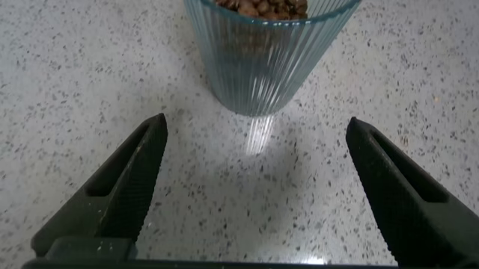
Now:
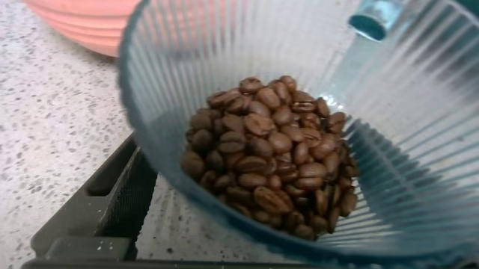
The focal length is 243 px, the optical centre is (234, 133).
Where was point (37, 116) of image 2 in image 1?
[82, 23]
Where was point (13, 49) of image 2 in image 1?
out of view
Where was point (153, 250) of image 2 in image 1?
[186, 94]
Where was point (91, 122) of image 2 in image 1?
[123, 22]
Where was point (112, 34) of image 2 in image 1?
out of view
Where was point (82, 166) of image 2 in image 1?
[126, 51]
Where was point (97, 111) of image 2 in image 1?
[126, 14]
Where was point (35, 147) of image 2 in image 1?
[89, 43]
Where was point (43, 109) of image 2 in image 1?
[85, 17]
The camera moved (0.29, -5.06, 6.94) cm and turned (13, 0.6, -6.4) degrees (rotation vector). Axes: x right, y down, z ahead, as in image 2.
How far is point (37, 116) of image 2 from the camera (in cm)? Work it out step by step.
In image 1: (82, 23)
Lens distortion: small
Without the rotation = (82, 23) rotated by (-13, -0.6, 6.4) degrees = (100, 69)
Parallax in x = 100 - 37 = 63 px
Pixels from centre = 100 - 234 = -134 px
Depth = (focal length * move right - pixels from centre * move ahead) / parallax = (243 * 0.29 - (-134) * 6.94) / 63 = (70.47 - (-929.96)) / 63 = 1000.43 / 63 = 15.9 cm
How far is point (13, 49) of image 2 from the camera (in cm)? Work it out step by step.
In image 1: out of view, so can't triangulate
Estimated depth ≈ 18.3 cm
